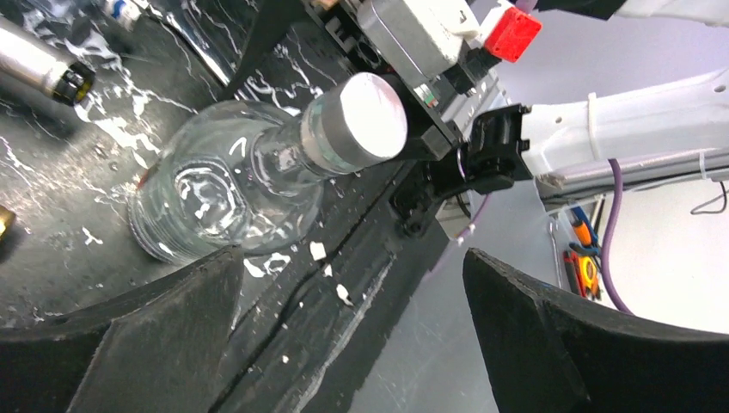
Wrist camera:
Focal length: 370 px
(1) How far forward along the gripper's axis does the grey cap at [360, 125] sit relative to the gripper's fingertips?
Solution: about 1.1 in
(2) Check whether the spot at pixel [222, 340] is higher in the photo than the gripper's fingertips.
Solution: nope
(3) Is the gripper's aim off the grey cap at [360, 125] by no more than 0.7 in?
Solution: nope
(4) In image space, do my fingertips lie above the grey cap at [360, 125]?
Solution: nope
